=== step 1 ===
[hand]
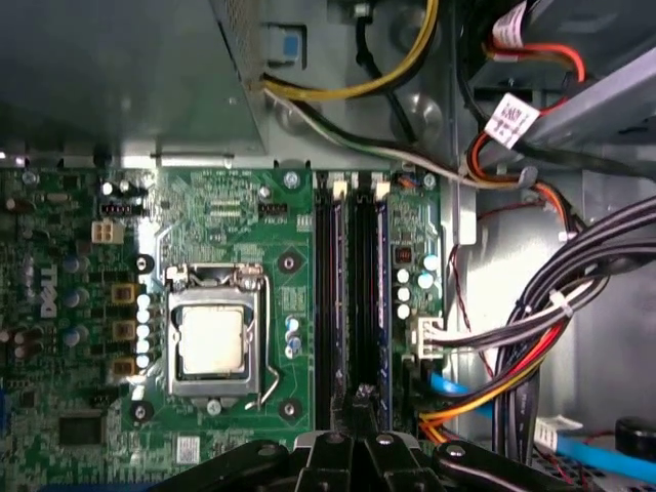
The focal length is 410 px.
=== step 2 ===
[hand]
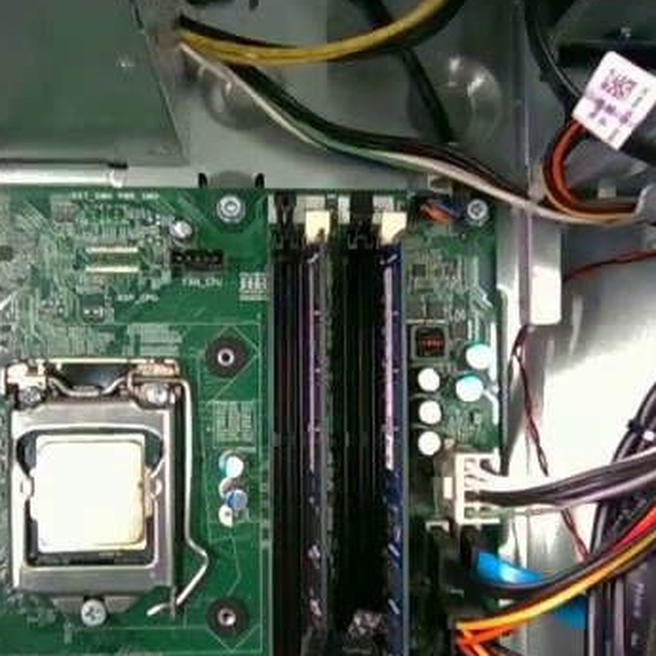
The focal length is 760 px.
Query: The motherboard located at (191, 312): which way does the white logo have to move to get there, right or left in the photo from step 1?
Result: Right
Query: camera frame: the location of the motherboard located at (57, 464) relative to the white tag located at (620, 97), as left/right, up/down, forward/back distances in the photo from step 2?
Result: Left by 5.2 inches, down by 3.2 inches and forward by 2.4 inches
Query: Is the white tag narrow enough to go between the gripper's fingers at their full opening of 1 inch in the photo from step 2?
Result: Yes
